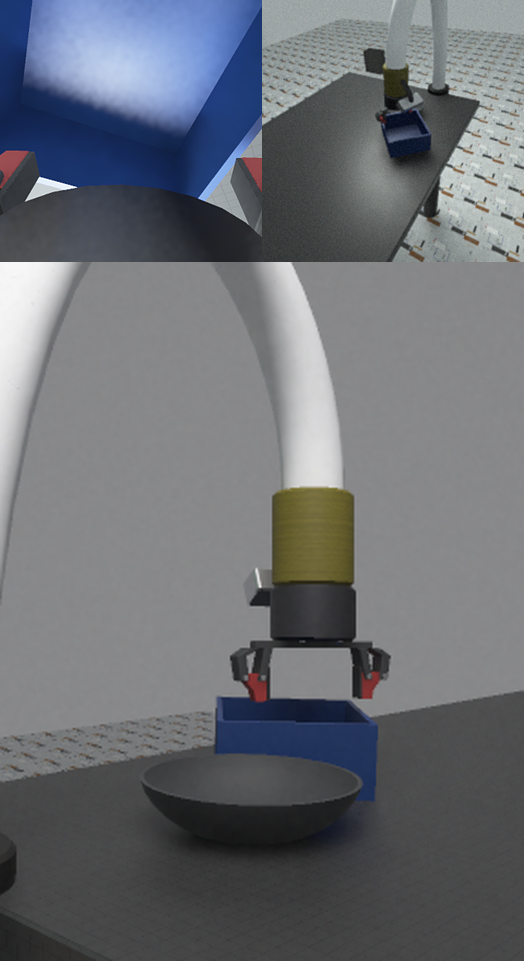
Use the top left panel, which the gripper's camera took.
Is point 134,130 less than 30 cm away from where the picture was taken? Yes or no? Yes
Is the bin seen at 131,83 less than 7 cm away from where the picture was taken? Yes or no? No
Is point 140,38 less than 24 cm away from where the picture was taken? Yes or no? Yes
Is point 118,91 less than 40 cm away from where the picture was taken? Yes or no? Yes
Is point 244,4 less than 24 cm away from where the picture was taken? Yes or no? Yes
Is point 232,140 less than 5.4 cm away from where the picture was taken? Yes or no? No
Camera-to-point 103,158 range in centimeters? 15.8 cm
